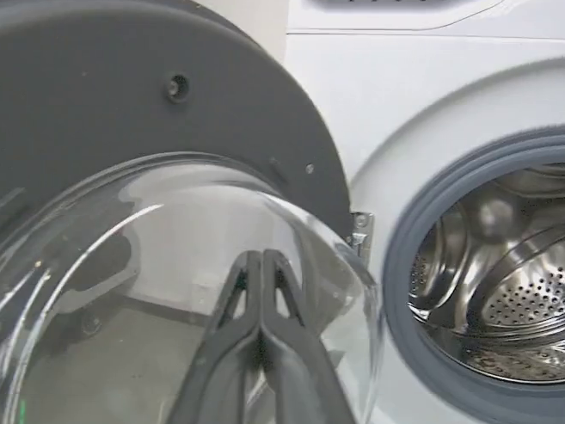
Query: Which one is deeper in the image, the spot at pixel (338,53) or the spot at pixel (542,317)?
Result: The spot at pixel (542,317), I'd say.
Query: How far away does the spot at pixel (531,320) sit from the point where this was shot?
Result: Close to 77 cm.
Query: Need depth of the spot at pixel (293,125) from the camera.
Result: Maybe 29 cm.
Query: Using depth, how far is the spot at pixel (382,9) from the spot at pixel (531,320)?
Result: Roughly 65 cm in a straight line.
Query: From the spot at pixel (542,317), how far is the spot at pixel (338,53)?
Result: Straight line: 65 cm.
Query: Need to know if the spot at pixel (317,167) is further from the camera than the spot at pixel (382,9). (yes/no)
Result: No.
